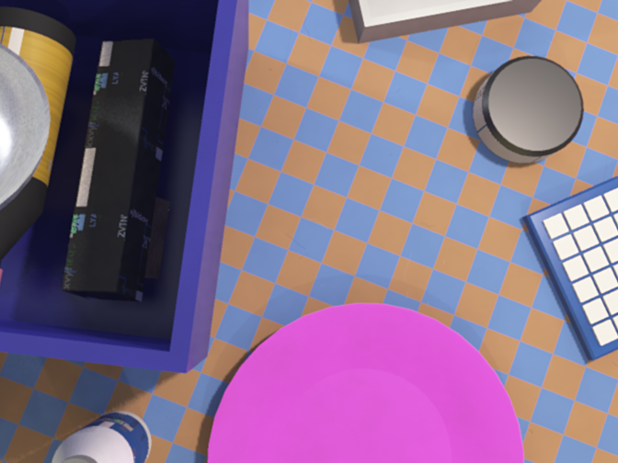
Could you estimate how far the box seen at (120, 172) is from the camera in millimeters? Number only.
553
Tell me the distance from the viewpoint to the can seen at (528, 109). Give it in millimeters. Number only.
640
Find the depth of pixel (394, 356). Give it in millimeters. Number only.
635
